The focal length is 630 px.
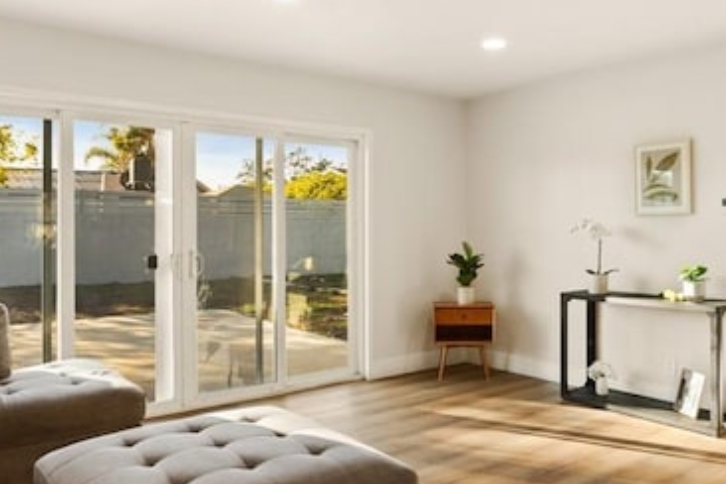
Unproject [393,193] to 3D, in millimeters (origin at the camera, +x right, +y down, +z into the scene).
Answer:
(261, -408, 5184)

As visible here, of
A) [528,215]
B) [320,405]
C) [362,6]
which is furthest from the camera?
[528,215]

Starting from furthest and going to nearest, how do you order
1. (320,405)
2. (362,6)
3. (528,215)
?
(528,215) > (320,405) > (362,6)

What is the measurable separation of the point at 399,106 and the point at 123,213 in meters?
2.37

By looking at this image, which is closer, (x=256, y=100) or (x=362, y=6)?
(x=362, y=6)

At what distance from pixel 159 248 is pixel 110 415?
1.42 m

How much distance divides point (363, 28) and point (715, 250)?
2.60 m

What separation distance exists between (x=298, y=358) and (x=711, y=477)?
283 cm

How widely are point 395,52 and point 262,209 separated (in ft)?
4.81

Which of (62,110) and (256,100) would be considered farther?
(256,100)

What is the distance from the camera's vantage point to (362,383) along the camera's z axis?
4904mm

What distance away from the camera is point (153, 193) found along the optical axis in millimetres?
4149

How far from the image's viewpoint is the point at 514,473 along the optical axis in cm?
310

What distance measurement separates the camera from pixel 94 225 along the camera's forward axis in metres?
3.91

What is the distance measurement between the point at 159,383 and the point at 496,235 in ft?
9.57

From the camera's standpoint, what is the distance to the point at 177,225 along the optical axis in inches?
164

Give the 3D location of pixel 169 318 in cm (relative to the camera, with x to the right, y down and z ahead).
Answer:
(-126, 49, 418)

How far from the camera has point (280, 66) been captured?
14.8ft

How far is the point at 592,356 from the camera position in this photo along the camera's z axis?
15.0 ft

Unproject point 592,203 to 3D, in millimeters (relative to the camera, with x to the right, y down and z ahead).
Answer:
(1711, -292, 4600)

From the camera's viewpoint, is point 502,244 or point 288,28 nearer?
point 288,28

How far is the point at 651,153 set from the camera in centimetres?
420

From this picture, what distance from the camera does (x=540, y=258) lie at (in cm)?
501
